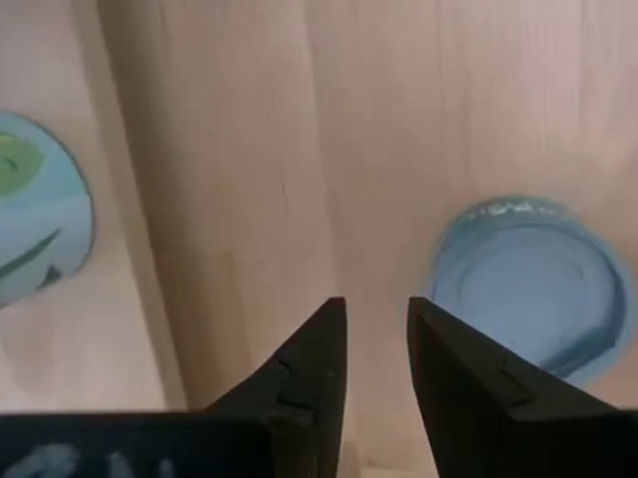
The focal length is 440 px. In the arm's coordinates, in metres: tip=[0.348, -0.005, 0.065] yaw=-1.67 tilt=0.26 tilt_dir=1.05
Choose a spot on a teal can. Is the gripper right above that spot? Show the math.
Teal can: at (531, 279)
Where the gripper would land: (409, 243)
Error right in the image ≈ 0.042 m
Error up in the image ≈ -0.002 m
Image right, in the arm's axes = (cos(yaw), sin(yaw)) = (cos(-1.67), sin(-1.67)) = (-0.099, -0.995)
Image up, in the arm's axes = (-sin(yaw), cos(yaw)) = (0.995, -0.099)
Move = error right × image right + error up × image up = 0.042 × (-0.099, -0.995) + (-0.002) × (0.995, -0.099) = (-0.006, -0.042) m
Goal = tip + move = (0.348, -0.005) + (-0.006, -0.042) = (0.342, -0.047) m
Distance to move = √((-0.006)² + (-0.042)²) = 0.042 m
Lined up (within 0.02 m)? 0.042 ≥ 0.02, so no
